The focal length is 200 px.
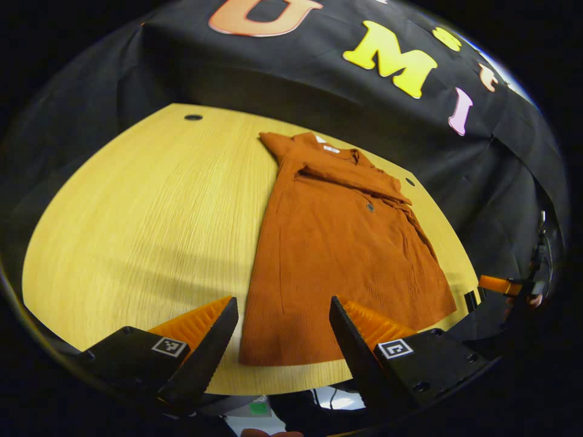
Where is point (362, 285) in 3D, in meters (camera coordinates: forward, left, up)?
(0.235, -0.096, -0.102)

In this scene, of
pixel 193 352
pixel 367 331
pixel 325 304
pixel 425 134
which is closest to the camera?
pixel 193 352

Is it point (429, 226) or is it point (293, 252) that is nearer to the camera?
point (293, 252)

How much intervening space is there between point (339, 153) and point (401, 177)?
33.2 centimetres

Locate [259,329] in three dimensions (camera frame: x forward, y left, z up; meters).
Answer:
(0.159, 0.031, -0.122)

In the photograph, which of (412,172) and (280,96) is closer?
(280,96)

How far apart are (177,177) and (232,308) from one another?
24.0 cm

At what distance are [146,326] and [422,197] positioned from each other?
0.851 meters

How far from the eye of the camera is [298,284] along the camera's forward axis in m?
0.209

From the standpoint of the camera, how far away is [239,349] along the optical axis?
139 millimetres

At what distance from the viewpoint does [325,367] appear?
144mm

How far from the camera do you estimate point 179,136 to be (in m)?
0.342

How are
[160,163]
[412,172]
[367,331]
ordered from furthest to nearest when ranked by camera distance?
[412,172] → [160,163] → [367,331]

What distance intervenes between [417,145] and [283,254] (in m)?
0.819

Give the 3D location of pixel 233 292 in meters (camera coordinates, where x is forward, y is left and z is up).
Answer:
(0.181, 0.060, -0.086)

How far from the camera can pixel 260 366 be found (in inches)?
5.13

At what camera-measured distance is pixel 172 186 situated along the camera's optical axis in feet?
0.795

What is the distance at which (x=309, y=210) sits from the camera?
30.7cm

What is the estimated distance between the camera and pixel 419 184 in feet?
2.393

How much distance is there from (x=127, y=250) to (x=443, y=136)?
1.084 meters

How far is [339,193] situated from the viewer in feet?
1.228

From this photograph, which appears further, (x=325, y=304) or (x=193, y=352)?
(x=325, y=304)

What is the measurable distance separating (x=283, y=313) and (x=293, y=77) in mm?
644
